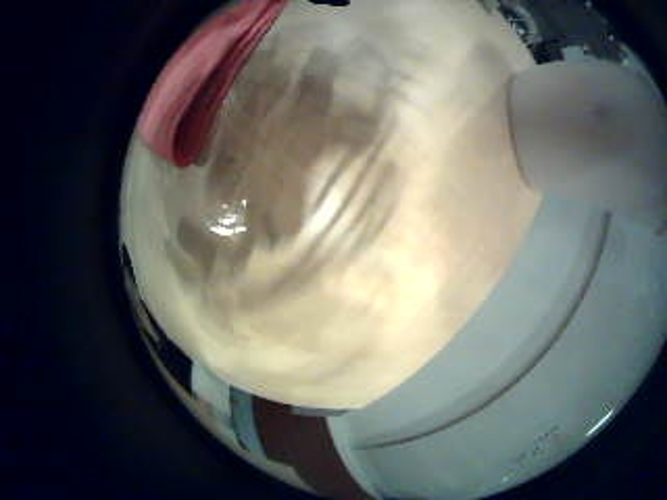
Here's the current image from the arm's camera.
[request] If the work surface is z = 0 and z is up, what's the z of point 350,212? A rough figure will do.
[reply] 0 mm
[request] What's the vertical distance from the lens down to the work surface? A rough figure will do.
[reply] 95 mm
